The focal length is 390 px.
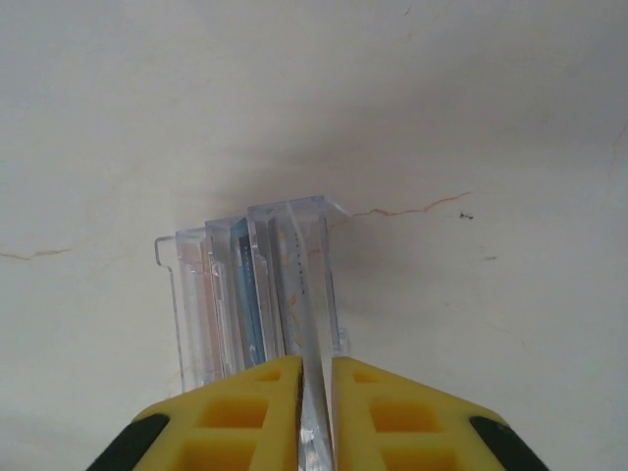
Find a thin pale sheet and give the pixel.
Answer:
(307, 294)

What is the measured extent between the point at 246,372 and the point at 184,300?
0.152 metres

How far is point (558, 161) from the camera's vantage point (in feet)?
0.600

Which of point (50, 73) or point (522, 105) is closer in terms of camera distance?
point (522, 105)

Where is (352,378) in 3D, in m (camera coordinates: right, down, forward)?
(0.008, 0.029, 0.078)

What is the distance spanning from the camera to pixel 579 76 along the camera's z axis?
181 millimetres

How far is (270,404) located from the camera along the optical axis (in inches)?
2.67

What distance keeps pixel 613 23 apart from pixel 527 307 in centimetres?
13.9

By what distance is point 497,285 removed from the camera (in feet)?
0.617

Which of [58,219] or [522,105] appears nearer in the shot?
[522,105]

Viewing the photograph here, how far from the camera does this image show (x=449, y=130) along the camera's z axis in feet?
0.632

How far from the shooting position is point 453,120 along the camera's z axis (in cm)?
19.2

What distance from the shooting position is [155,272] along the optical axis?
22.4 centimetres

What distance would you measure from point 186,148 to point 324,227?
0.303ft

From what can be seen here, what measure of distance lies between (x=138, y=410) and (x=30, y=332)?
0.087m

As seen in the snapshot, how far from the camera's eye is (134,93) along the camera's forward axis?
227 millimetres

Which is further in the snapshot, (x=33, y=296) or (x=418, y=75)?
(x=33, y=296)

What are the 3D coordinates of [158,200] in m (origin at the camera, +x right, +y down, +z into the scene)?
(-0.089, -0.020, 0.223)
